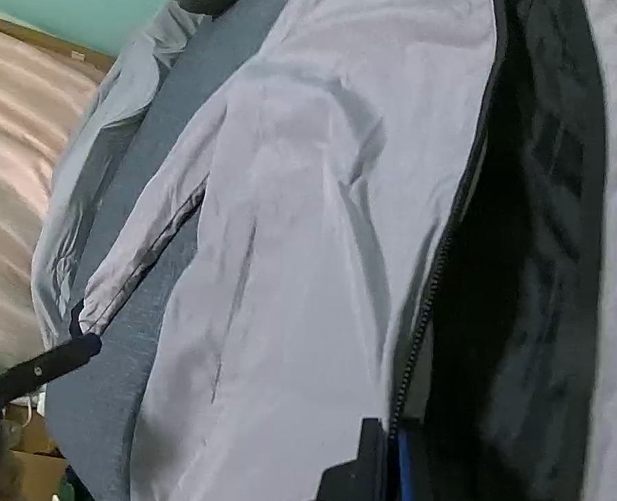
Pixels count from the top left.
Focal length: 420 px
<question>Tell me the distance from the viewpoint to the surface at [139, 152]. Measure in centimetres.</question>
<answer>84.3 cm.</answer>
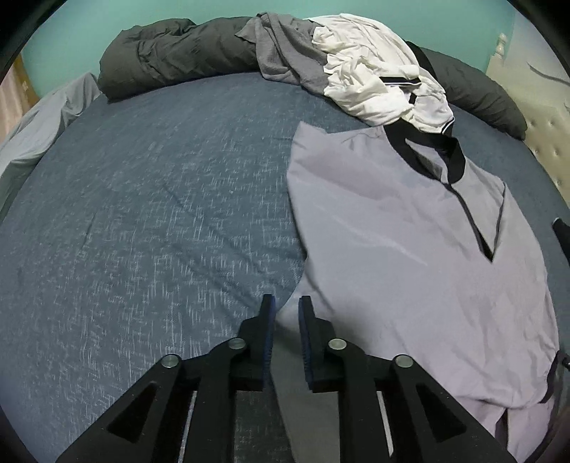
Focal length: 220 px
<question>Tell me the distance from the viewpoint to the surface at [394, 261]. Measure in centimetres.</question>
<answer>18.2 cm.</answer>
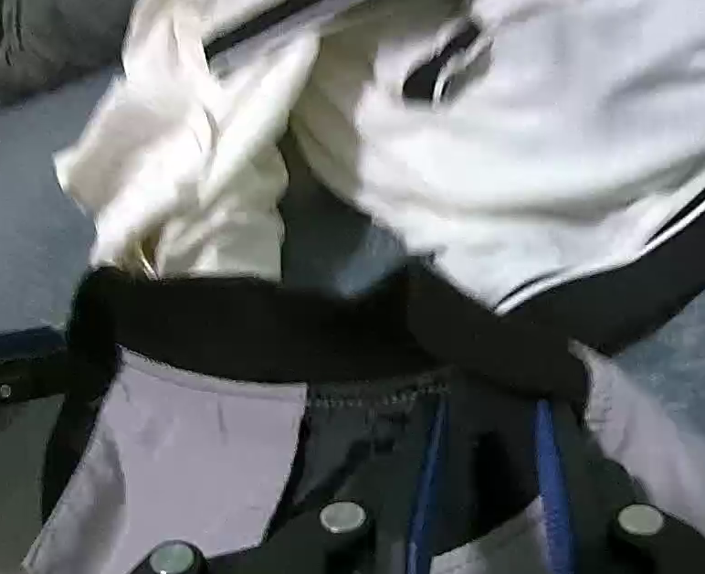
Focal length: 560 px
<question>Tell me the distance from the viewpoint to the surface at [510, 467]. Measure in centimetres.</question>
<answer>13.7 cm.</answer>
